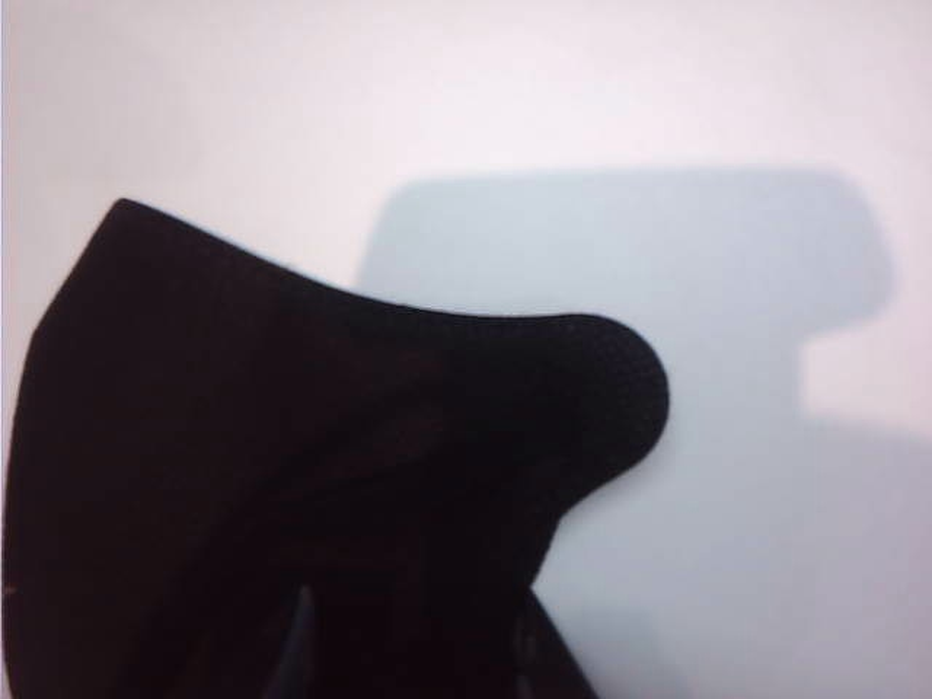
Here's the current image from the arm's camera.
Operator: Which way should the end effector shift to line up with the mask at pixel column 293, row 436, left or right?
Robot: Left
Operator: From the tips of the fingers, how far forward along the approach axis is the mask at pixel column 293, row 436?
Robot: Approximately 21 millimetres
